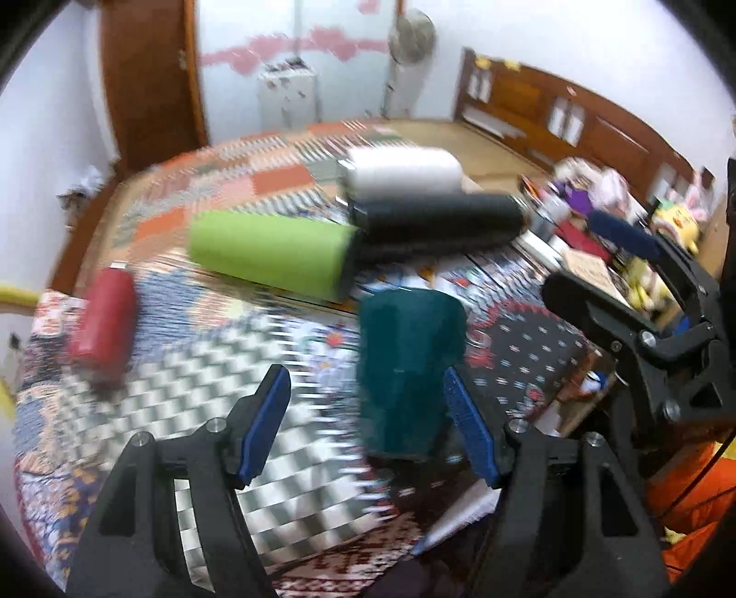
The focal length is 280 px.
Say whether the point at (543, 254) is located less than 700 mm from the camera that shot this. Yes
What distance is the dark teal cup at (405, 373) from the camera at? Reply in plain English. The dark teal cup at (405, 373) sits about 133 mm away.
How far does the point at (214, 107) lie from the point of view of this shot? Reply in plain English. It's about 1422 mm away.
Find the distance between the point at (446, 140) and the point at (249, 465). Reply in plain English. It comes to 1405 mm.
